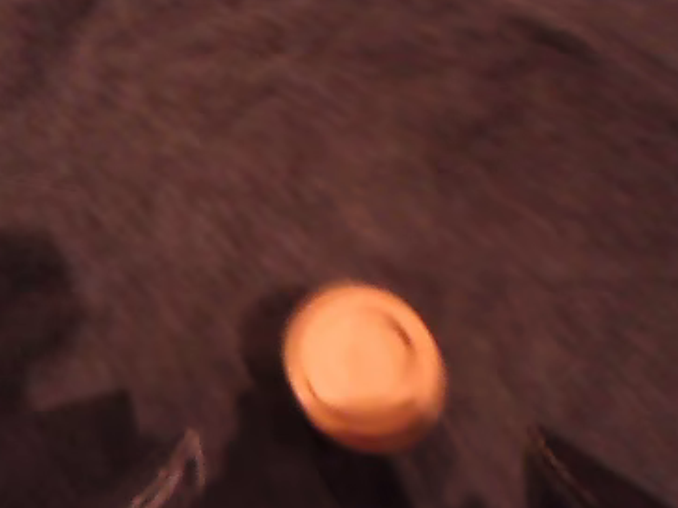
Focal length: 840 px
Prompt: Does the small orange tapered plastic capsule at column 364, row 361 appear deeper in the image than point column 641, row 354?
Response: No

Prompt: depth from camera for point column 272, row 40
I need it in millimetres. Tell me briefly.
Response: Point column 272, row 40 sits 254mm from the camera.

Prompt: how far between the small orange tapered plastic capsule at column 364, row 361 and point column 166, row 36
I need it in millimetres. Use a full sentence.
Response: Going straight from the small orange tapered plastic capsule at column 364, row 361 to point column 166, row 36 covers 132mm.

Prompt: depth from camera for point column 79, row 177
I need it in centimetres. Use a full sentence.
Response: The distance from the camera to point column 79, row 177 is 21.4cm.

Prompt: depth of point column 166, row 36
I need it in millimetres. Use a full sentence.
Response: From where the picture was taken, point column 166, row 36 is about 249mm away.

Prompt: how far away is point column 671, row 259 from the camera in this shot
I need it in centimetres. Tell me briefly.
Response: The depth of point column 671, row 259 is 22.9cm.

